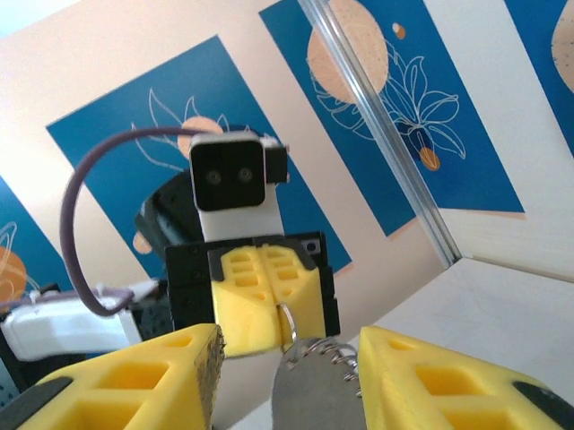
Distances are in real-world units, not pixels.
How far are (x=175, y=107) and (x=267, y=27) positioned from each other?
284 mm

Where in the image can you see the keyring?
(314, 390)

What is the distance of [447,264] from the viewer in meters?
0.92

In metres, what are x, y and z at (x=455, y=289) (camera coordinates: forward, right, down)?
(0.765, 0.371, 0.163)

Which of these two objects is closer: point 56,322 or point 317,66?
point 56,322

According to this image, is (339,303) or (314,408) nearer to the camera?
(314,408)

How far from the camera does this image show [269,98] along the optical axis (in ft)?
2.68

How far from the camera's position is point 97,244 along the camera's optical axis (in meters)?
0.75

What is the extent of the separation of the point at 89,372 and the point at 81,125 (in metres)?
0.81

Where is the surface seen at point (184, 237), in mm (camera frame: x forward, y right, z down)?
(276, -79, 18)

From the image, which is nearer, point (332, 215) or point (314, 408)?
point (314, 408)

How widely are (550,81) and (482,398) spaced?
1.835ft

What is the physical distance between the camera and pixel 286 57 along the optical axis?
0.82m

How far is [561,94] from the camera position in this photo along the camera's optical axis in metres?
0.46

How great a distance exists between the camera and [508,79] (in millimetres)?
516

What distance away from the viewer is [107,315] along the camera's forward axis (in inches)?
12.36

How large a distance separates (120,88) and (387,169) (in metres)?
0.64

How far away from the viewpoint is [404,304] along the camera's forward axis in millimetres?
816
